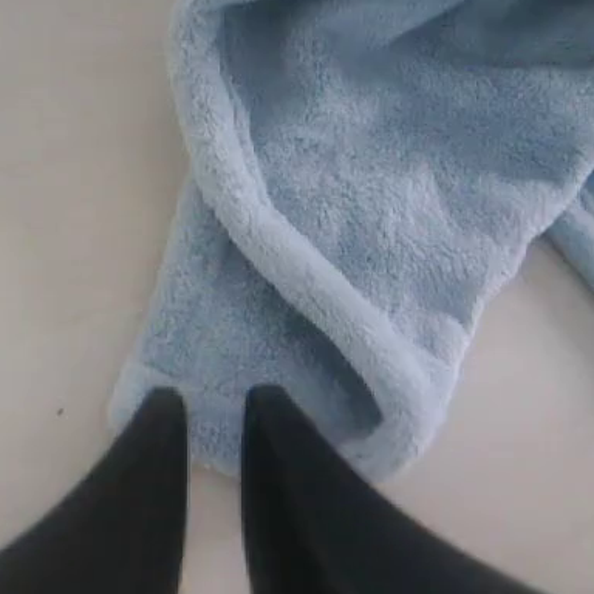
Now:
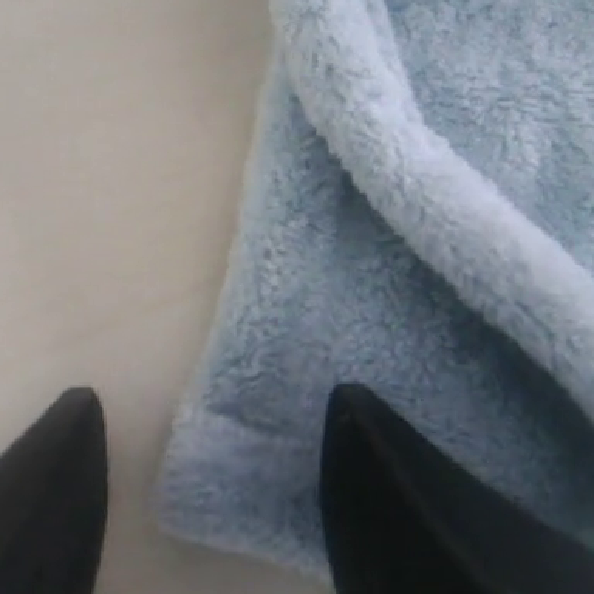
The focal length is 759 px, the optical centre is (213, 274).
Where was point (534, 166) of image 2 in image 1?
[336, 233]
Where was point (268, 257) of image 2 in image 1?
[178, 275]
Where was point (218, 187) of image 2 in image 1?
[152, 238]
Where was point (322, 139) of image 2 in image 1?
[212, 211]
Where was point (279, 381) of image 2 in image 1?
[183, 348]
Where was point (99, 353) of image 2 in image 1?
[78, 326]
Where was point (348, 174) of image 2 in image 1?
[228, 232]
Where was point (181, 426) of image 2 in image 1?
[126, 372]
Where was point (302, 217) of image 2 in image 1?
[200, 254]
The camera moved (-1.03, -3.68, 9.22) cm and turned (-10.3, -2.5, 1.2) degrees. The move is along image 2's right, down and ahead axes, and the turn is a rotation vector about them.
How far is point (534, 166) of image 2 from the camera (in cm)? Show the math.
Same point in image 1: (336, 233)
Lens distortion: small
Without the rotation = (336, 233) rotated by (10.3, 2.5, -1.2) degrees = (372, 89)
Parallax in x = 372 − 534 = -162 px
Pixels from centre = 372 − 213 = 159 px
Depth = (focal length × move right − pixels from centre × move ahead) / parallax = (759 × (-1.03) − 159 × 9.22) / (-162) = (-781.77 − 1465.98) / (-162) = -2247.75 / (-162) = 13.9 cm
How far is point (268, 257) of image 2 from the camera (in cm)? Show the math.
Same point in image 1: (178, 275)
Lens distortion: small
Without the rotation = (178, 275) rotated by (10.3, 2.5, -1.2) degrees = (210, 138)
Parallax in y = 138 − 257 = -119 px
Pixels from centre = 138 − 274 = -136 px
Depth = (focal length × move down − pixels from centre × move ahead) / parallax = (759 × (-3.68) − (-136) × 9.22) / (-119) = (-2793.12 − (-1253.92)) / (-119) = -1539.2 / (-119) = 12.9 cm
